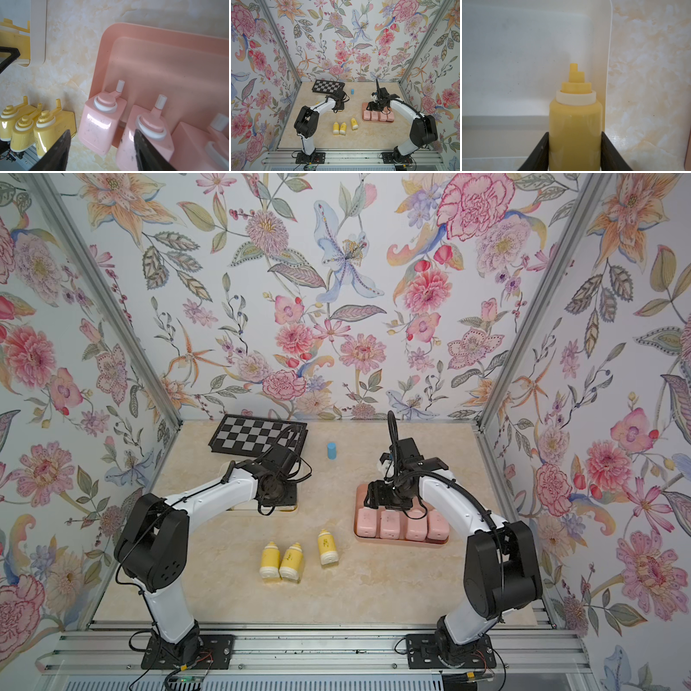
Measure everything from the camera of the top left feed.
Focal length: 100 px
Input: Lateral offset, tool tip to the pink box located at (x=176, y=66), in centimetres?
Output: 11.4 centimetres right
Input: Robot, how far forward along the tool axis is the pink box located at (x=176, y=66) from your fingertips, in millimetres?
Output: 81 millimetres
